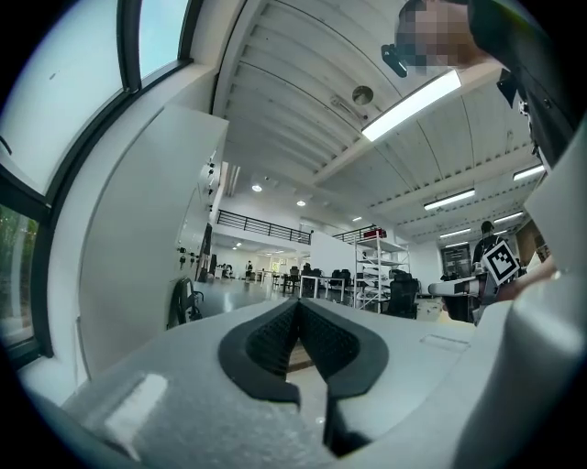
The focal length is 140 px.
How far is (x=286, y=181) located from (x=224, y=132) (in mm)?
1808

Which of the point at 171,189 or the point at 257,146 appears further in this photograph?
the point at 257,146

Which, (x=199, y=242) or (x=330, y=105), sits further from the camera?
(x=330, y=105)

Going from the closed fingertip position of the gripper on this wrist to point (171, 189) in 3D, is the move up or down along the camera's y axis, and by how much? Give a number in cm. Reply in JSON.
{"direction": "up", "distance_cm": 22.1}

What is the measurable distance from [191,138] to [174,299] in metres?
0.769

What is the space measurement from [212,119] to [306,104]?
127.2 centimetres

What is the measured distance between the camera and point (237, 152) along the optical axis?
1.941m

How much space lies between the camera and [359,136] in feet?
5.348

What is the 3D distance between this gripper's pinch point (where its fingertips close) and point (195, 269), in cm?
137.6

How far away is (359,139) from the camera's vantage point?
1.659 meters

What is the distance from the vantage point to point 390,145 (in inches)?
63.52

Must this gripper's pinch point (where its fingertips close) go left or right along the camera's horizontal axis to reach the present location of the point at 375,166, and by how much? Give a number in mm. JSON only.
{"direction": "right", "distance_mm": 1390}

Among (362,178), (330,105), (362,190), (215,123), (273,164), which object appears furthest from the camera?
(362,190)

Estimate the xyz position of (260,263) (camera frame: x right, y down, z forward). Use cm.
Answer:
(-172.2, 168.7, 667.6)

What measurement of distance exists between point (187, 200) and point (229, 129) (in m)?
1.881

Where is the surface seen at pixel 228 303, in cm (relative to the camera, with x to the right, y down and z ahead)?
(-135.0, 150.7, 244.6)

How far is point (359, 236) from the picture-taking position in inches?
282.68

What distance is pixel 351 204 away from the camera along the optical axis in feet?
10.093

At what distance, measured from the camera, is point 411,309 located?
171.0 centimetres

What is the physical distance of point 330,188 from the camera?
275.8cm

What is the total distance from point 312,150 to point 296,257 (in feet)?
17.989

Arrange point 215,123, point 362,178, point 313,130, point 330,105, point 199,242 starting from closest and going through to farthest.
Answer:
point 215,123 < point 199,242 < point 330,105 < point 313,130 < point 362,178

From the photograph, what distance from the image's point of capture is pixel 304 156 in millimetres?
2136

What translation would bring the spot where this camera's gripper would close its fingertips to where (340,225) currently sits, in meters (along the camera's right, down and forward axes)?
(2.296, -0.257, 6.686)

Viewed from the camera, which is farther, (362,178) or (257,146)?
(362,178)

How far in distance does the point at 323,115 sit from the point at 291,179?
115.2 centimetres

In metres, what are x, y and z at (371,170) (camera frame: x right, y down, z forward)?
(1.389, -1.073, 2.206)
